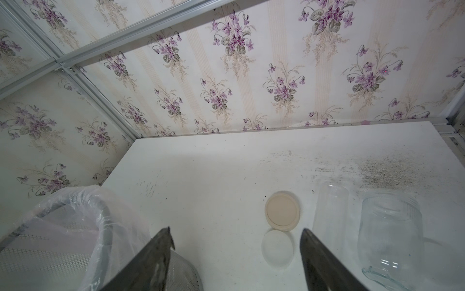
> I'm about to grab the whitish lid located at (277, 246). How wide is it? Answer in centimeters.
6.6 centimeters.
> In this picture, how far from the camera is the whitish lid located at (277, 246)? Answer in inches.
14.0 inches.
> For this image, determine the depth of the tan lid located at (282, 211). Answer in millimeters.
395 millimeters.
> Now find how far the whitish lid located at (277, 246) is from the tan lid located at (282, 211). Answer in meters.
0.072 meters.
